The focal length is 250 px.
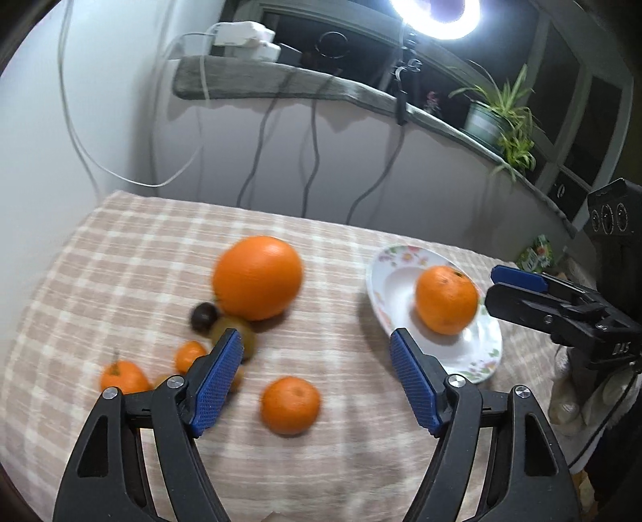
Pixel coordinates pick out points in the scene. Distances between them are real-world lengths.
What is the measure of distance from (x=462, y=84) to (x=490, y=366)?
1.428m

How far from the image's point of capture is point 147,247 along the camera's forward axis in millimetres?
214

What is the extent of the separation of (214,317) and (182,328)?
30mm

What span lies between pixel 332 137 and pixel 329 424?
0.446 m

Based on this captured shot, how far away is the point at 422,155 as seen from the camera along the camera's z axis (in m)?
0.454

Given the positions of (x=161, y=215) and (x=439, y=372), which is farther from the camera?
(x=161, y=215)

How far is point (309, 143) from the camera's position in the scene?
423 mm

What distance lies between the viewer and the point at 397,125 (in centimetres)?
40.5

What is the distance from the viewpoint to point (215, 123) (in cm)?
36.8

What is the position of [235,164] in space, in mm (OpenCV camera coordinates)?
(-157, -200, 433)

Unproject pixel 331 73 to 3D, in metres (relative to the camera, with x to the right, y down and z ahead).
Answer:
(0.029, -0.358, 0.352)

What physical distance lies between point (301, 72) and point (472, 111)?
19.39 inches

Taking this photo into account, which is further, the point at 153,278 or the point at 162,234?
the point at 162,234

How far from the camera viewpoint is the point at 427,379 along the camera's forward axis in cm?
7.4

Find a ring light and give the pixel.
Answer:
(435,15)

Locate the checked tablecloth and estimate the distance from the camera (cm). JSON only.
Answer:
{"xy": [133, 257], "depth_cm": 19.9}

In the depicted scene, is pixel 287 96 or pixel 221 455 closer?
pixel 221 455

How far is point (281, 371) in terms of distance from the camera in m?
0.172

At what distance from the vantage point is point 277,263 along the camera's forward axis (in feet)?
0.582
